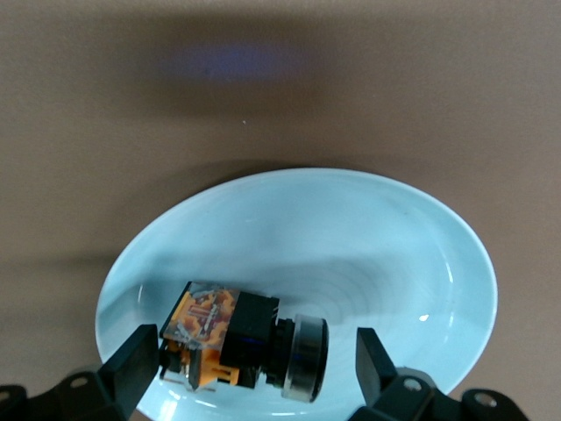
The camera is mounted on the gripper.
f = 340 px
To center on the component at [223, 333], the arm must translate left.
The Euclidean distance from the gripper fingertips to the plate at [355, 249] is 6.2 cm.
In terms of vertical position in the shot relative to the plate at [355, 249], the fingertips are further down.
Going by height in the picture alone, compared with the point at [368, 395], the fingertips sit higher.
